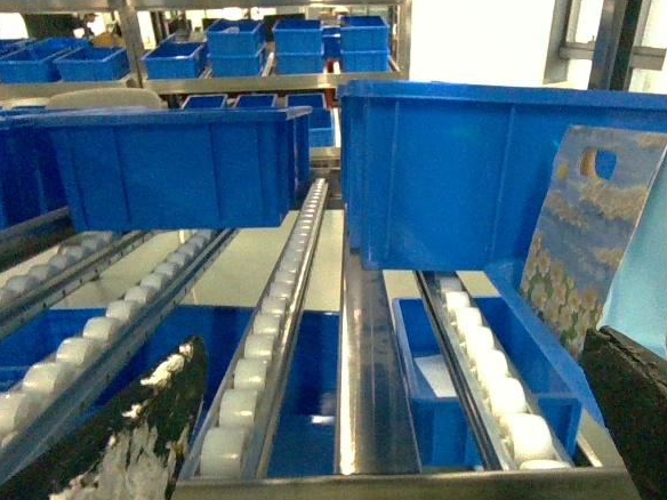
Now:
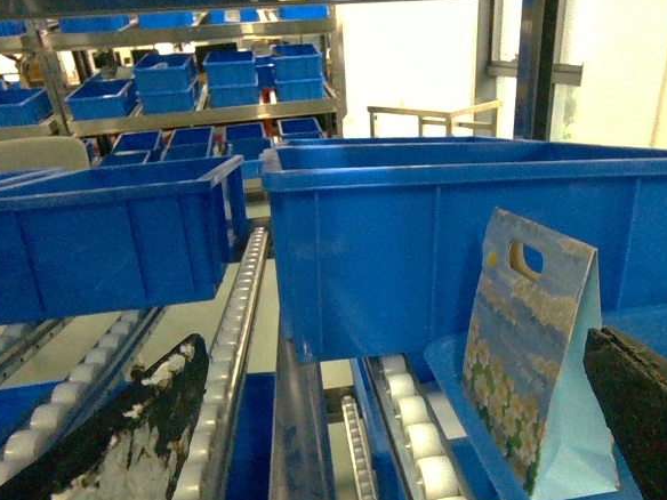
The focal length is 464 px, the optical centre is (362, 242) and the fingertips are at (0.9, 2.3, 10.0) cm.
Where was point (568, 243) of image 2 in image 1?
[645, 136]
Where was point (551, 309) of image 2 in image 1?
[620, 202]
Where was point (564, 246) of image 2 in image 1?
[641, 140]
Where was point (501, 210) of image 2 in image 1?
[576, 126]
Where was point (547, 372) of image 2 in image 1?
[610, 259]
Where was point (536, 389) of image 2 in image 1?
[597, 278]
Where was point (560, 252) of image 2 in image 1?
[635, 147]
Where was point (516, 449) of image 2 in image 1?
[570, 340]
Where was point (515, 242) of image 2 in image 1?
[588, 151]
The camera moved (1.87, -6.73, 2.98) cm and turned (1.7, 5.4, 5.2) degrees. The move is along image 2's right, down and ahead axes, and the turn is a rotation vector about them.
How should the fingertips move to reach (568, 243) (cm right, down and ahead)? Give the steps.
Match in image 1: (645, 136)
Lens distortion: small
With the camera's turn undone = (645, 136) rotated by (-1.7, -5.4, -5.2) degrees = (577, 133)
Parallax in y = 133 − 243 = -110 px
Pixels from centre = 133 − 242 = -109 px
Depth = (focal length × move down − pixels from centre × move ahead) ÷ parallax = (464 × (-6.73) − (-109) × 2.98) ÷ (-110) = (-3122.72 − (-324.82)) ÷ (-110) = -2797.9 ÷ (-110) = 25.4 cm
Right of the camera = (x − centre x) × depth ÷ focal length = (568 − 362) × 25.4 ÷ 464 = 11.3 cm
Down from the camera = (y − centre y) × depth ÷ focal length = (243 − 242) × 25.4 ÷ 464 = 0.1 cm
Offset = (right, down, depth) − fingertips = (11.3, 0.1, 25.4) − (0.9, 2.3, 10.0) = (10.4, -2.2, 15.4) cm
Would the fingertips close on that exact spot? no
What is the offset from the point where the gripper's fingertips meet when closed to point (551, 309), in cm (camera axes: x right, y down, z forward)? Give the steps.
Match in image 1: (620, 202)
Lens distortion: small
With the camera's turn undone = (620, 202) rotated by (-1.7, -5.4, -5.2) degrees = (561, 197)
Parallax in y = 197 − 309 = -112 px
Pixels from centre = 197 − 242 = -45 px
Depth = (focal length × move down − pixels from centre × move ahead) ÷ parallax = (464 × (-6.73) − (-45) × 2.98) ÷ (-112) = (-3122.72 − (-134.1)) ÷ (-112) = -2988.62 ÷ (-112) = 26.7 cm
Right of the camera = (x − centre x) × depth ÷ focal length = (551 − 362) × 26.7 ÷ 464 = 10.9 cm
Down from the camera = (y − centre y) × depth ÷ focal length = (309 − 242) × 26.7 ÷ 464 = 3.9 cm
Offset = (right, down, depth) − fingertips = (10.9, 3.9, 26.7) − (0.9, 2.3, 10.0) = (10.0, 1.6, 16.7) cm
Would the fingertips close on that exact spot? no
